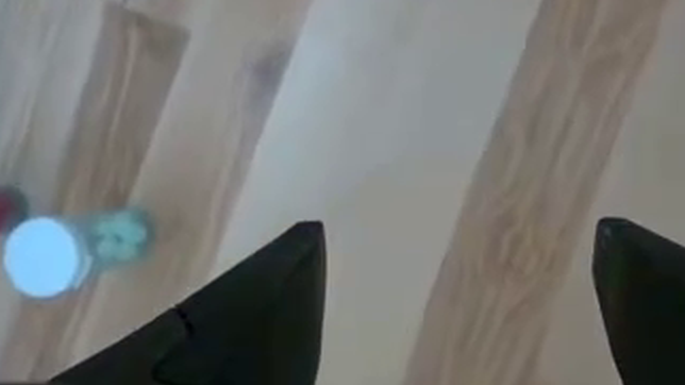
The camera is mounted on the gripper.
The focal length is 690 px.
Operator: If you stretched a string from the spot at pixel (130, 194) straight to the spot at pixel (260, 152), how long would it be?
1: 3.4 inches 2: 2.3 inches
Robot: 2
Operator: Determine whether the spot at pixel (260, 152) is located at a distance greater than 6.5 inches from the camera.
1: Yes 2: No
Robot: 1
Operator: How far is the spot at pixel (403, 41) from where the picture was taken?
1: 10.8 inches 2: 6.8 inches
Robot: 1
